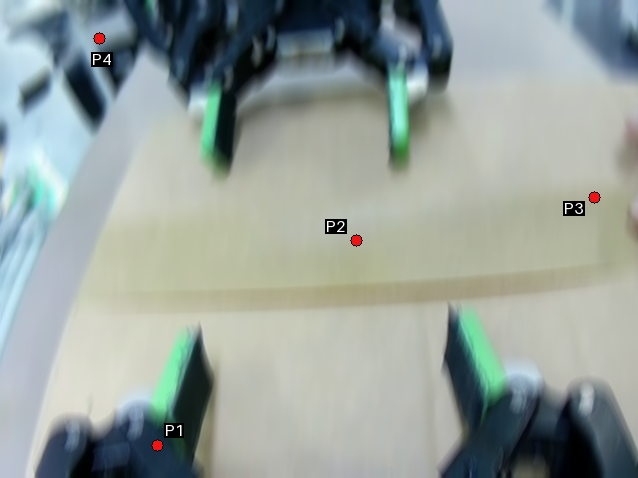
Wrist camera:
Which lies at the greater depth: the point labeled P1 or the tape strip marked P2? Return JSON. {"answer": "tape strip marked P2"}
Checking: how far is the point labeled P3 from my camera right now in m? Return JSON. {"answer_m": 0.182}
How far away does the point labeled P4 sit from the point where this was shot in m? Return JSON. {"answer_m": 1.746}
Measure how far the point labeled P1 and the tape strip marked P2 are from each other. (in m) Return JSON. {"answer_m": 0.112}
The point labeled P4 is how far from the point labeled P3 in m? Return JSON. {"answer_m": 2.127}
